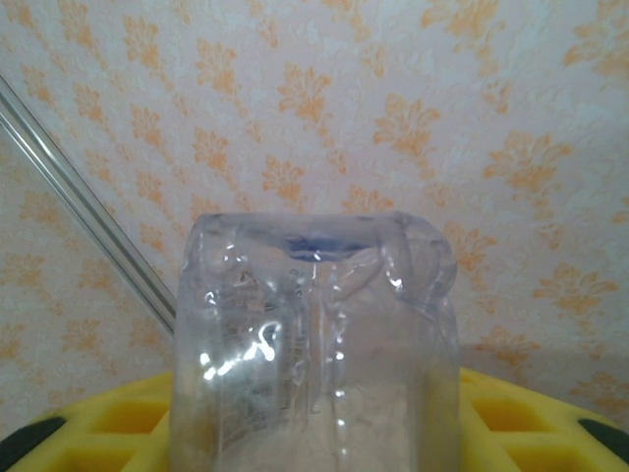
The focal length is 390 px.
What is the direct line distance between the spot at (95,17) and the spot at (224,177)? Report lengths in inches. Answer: ~8.3 inches.
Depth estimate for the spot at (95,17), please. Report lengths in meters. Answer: ~0.400 meters.
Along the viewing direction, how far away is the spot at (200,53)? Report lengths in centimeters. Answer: ~36.2 centimeters.
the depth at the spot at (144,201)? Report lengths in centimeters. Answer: ~53.6 centimeters.
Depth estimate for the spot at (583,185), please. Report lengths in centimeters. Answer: ~27.3 centimeters.
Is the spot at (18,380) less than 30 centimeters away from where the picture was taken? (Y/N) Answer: N.
